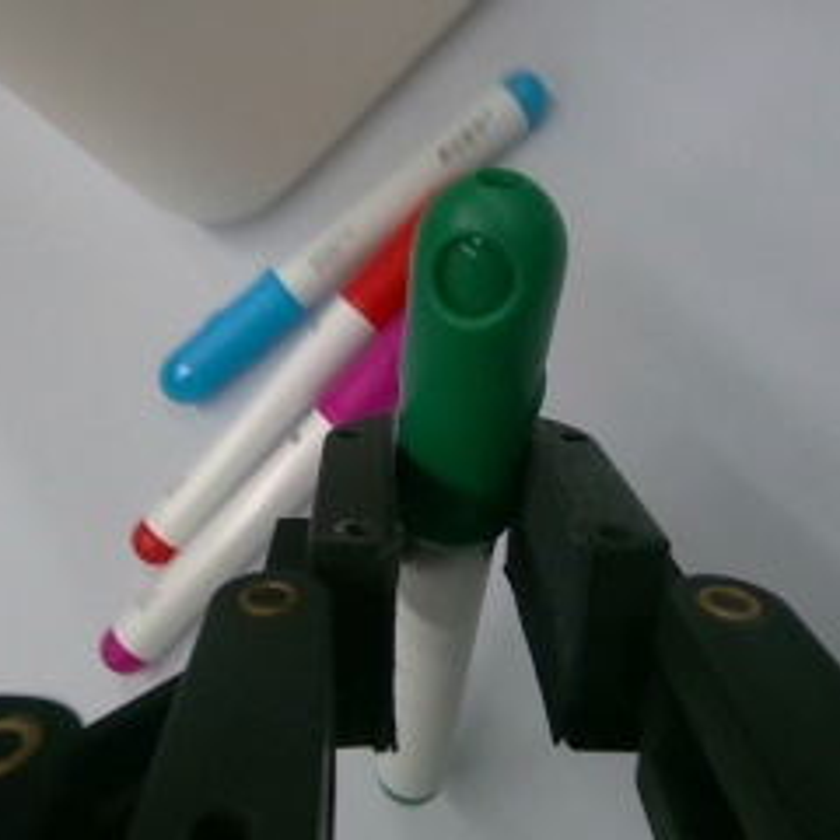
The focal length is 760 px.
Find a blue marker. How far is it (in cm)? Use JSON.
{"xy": [292, 288], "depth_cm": 21.6}
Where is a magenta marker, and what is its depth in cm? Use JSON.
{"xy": [152, 621], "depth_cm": 20.2}
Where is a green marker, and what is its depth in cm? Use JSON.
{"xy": [488, 239], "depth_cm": 7.5}
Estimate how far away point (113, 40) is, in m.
0.17
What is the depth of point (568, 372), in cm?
19.3
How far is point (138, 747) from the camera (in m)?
0.07
